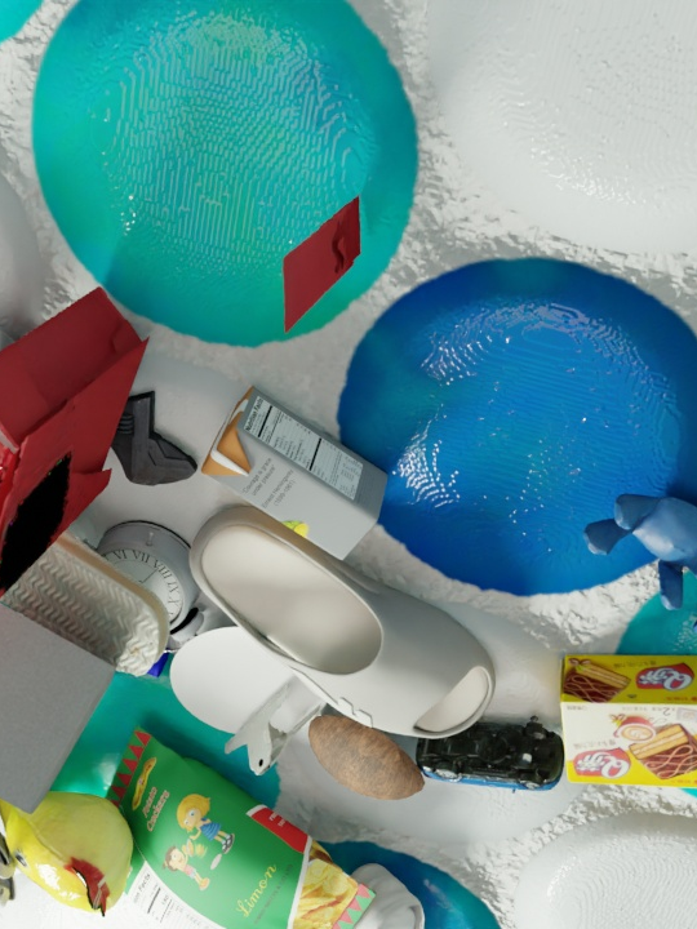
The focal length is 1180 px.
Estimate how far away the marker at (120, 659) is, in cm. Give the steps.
Opposite edges: (24, 614), (163, 634)
Physical size across the view ≈ 12.1 cm
Apparent size = √((163 − 24)² + (634 − 614)²) = 140 px
Depth = focal length × physical size ÷ apparent size = 1180 × 12.1 ÷ 140 = 102.0 cm
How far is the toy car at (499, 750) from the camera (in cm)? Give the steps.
Opposite edges: (415, 754), (563, 754)
Physical size across the view ≈ 12.1 cm
Apparent size = 563 − 415 = 148 px
Depth = focal length × physical size ÷ apparent size = 1180 × 12.1 ÷ 148 = 96.5 cm
